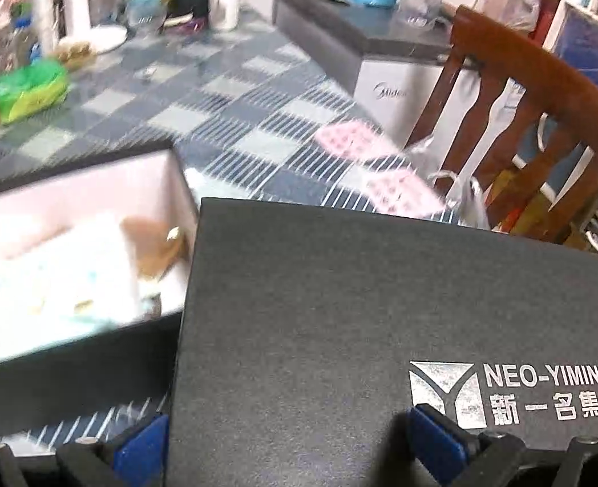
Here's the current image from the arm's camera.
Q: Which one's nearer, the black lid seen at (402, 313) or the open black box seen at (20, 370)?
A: black lid
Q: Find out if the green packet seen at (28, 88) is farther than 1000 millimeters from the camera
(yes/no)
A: No.
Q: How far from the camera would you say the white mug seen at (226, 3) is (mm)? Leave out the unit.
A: 883
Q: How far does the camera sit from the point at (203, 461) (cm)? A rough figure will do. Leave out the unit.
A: 12
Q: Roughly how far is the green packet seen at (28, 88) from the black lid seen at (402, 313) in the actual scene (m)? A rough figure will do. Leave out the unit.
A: 0.70
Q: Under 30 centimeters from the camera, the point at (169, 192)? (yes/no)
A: No.
